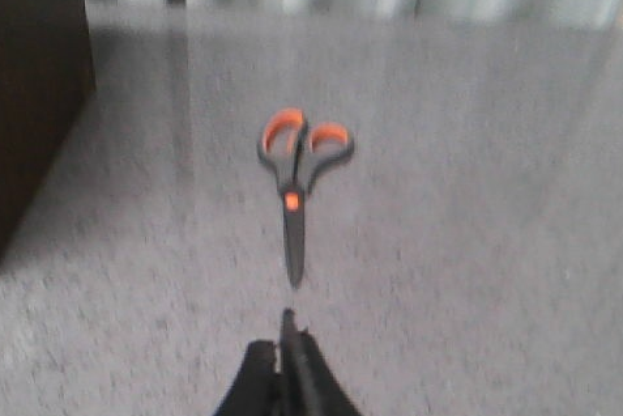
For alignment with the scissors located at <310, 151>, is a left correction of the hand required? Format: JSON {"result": false}
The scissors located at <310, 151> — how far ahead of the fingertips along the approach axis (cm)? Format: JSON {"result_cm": 40}
